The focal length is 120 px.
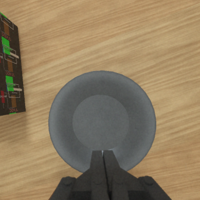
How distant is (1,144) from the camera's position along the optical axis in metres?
0.217

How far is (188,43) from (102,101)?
0.168m

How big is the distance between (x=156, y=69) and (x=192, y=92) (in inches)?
2.78

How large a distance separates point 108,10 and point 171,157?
0.274 meters

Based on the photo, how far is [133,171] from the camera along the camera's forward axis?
0.217 m

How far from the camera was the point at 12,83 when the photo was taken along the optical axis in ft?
0.616

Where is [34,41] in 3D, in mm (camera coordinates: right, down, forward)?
(-120, -106, 216)

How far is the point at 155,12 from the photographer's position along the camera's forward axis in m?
0.214

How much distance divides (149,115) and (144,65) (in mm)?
86

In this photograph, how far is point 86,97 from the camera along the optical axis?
21.0 cm

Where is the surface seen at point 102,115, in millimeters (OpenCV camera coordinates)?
(3, 27, 211)

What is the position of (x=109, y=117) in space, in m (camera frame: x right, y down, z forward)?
(0.015, 0.031, 0.211)

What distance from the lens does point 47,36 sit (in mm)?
216

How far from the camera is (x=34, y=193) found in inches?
8.61

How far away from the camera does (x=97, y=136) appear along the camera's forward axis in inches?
8.34

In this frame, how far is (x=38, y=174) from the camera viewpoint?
0.713 ft
